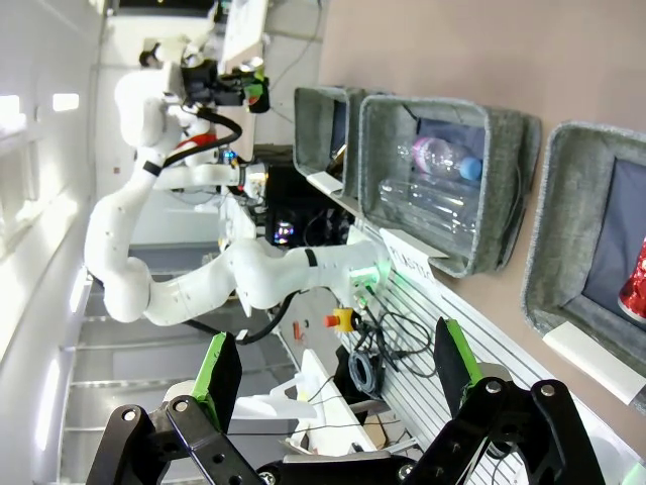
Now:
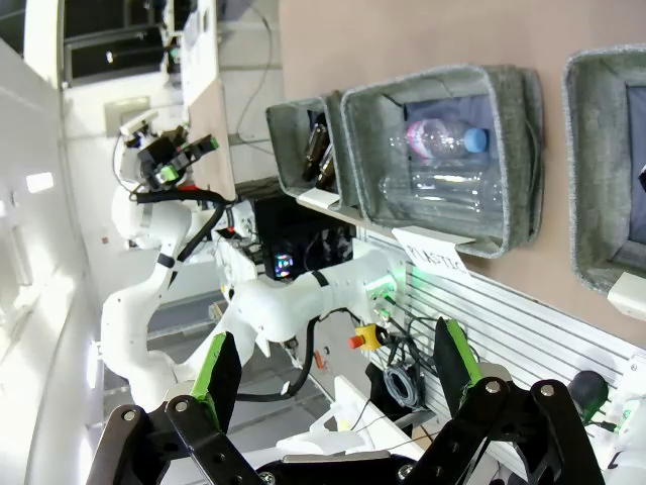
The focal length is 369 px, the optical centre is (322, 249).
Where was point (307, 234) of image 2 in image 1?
[312, 209]
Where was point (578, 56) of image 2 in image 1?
[568, 124]
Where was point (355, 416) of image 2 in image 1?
[315, 390]
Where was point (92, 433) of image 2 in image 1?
[64, 356]
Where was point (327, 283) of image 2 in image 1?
[316, 262]
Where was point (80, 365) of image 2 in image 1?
[66, 286]
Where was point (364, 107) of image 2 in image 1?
[382, 112]
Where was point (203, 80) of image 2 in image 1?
[245, 40]
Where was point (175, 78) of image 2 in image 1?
[220, 28]
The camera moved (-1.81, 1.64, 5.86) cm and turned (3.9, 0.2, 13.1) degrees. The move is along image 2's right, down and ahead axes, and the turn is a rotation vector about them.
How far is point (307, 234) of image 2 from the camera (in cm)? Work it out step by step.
In image 1: (312, 209)
Lens distortion: small
Corrected for the turn = (312, 209) rotated by (-3.9, -0.2, -13.1) degrees = (305, 237)
Shift in y = 237 - 234 = 3 px, too small to triangulate
Depth by eye ≈ 230.3 cm
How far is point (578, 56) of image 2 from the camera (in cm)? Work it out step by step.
In image 1: (568, 124)
Lens distortion: too large to triangulate
Depth by eye ≈ 22.1 cm
